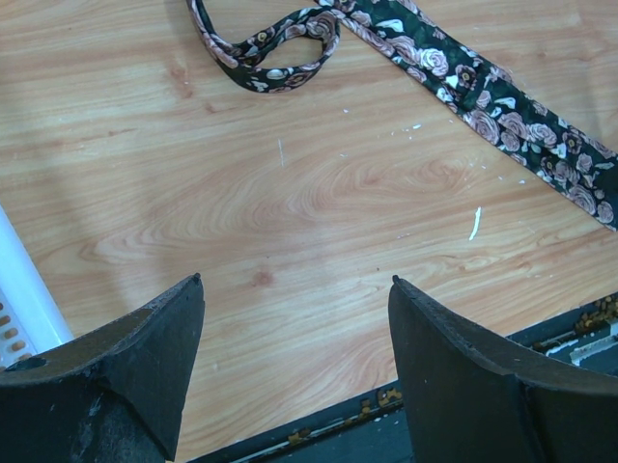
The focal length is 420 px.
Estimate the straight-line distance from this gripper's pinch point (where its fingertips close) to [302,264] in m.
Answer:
0.193

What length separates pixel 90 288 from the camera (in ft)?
0.962

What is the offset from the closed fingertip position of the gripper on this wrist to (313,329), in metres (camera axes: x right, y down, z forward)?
(0.008, 0.061, 0.191)

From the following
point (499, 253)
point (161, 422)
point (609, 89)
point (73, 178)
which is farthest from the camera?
point (609, 89)

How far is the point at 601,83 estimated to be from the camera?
1.509 ft

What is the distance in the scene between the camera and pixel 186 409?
30.6 centimetres

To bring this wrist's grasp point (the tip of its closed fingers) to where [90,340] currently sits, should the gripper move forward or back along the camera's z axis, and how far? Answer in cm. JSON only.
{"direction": "back", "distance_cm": 6.3}

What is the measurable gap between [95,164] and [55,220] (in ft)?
0.160

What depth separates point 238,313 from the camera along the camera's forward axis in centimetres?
32.3

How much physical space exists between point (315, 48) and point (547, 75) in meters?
0.256

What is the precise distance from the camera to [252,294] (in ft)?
1.075

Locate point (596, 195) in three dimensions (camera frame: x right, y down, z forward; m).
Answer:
(0.298, -0.038, 0.436)

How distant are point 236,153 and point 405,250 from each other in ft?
0.550

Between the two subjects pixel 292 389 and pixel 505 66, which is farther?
pixel 505 66

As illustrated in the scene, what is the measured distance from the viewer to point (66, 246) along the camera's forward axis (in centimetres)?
29.1

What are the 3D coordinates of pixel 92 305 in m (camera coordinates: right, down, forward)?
(-0.155, 0.053, 0.293)

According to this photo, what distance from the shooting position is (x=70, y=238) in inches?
11.50

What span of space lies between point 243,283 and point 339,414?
0.445ft

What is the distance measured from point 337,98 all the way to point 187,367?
0.293 m

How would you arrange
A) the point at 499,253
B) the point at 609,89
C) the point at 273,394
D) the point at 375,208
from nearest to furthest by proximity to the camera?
the point at 273,394, the point at 375,208, the point at 499,253, the point at 609,89

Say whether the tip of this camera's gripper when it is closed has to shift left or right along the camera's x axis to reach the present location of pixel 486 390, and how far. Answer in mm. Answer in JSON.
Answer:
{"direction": "right", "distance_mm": 36}

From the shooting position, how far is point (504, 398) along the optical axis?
0.218ft

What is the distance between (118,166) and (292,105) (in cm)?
14.7

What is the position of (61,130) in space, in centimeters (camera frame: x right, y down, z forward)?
(-17.9, -7.3, 29.6)

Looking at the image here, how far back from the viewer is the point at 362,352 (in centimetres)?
35.1

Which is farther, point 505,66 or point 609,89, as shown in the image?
point 609,89

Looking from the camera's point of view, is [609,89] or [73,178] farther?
[609,89]
